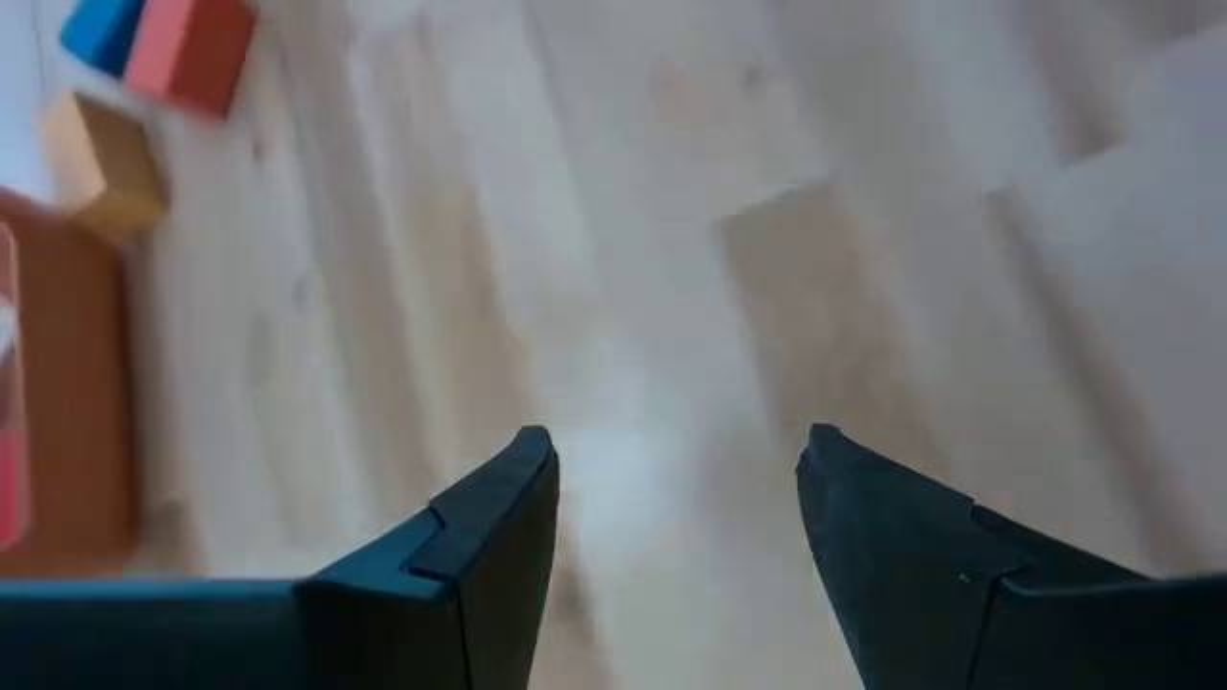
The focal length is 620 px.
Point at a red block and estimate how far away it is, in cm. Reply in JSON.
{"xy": [194, 35], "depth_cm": 28.3}
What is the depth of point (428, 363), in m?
0.26
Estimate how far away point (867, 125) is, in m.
0.23
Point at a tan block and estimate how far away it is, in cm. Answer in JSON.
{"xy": [104, 169], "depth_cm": 28.7}
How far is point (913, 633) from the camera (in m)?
0.07
